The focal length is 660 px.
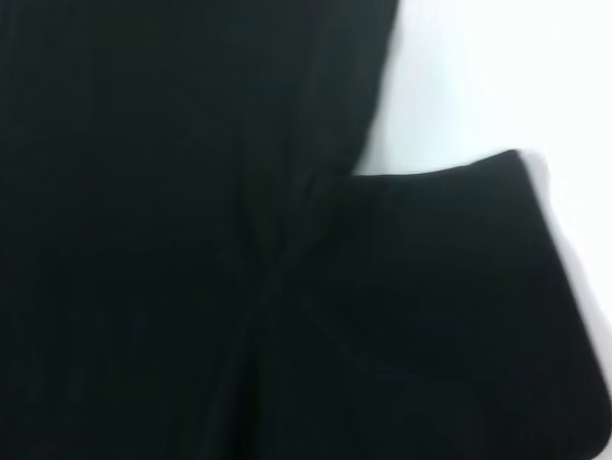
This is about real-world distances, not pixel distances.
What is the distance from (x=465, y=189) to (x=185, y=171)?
0.133 m

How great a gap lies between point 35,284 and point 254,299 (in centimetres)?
11.8

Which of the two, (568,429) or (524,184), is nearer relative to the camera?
(568,429)

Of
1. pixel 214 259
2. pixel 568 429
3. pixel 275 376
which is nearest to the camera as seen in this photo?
pixel 568 429

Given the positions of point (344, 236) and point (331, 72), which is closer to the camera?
point (344, 236)

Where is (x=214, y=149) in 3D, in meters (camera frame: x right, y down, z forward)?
(-0.043, -0.038, 0.315)

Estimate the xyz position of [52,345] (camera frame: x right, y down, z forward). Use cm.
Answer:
(-11.3, 5.1, 29.9)

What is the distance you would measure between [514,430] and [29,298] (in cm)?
22.4

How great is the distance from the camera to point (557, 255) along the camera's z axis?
0.764ft

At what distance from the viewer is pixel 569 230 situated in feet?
0.779

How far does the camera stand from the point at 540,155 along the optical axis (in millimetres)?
254

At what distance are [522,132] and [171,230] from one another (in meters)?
0.156

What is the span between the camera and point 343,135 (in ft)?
0.957

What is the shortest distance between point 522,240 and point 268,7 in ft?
0.614

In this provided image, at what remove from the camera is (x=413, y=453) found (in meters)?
0.219

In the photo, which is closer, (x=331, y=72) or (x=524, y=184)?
(x=524, y=184)

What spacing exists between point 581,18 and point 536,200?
8.8 centimetres

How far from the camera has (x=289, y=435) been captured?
0.237 meters

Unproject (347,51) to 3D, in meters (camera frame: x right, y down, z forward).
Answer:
(0.020, -0.084, 0.313)

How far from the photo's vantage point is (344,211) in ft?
0.883

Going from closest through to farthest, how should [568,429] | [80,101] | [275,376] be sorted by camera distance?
[568,429] → [275,376] → [80,101]

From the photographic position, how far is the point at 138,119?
0.342 metres

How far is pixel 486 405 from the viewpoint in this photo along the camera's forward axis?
0.217m
